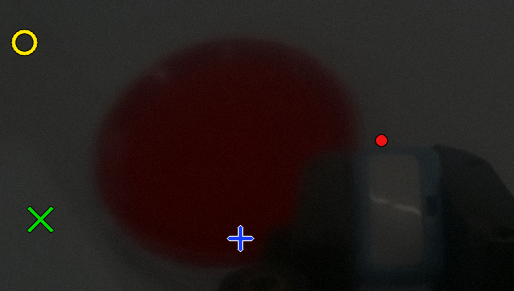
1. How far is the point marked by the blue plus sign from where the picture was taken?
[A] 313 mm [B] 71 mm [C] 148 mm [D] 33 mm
C
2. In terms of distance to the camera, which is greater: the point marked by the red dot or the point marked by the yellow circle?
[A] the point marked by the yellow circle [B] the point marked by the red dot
A
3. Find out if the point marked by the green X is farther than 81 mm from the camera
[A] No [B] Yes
B
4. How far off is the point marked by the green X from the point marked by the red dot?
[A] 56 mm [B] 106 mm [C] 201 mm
B
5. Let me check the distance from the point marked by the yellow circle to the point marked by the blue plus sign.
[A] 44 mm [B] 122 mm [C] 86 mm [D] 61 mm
B
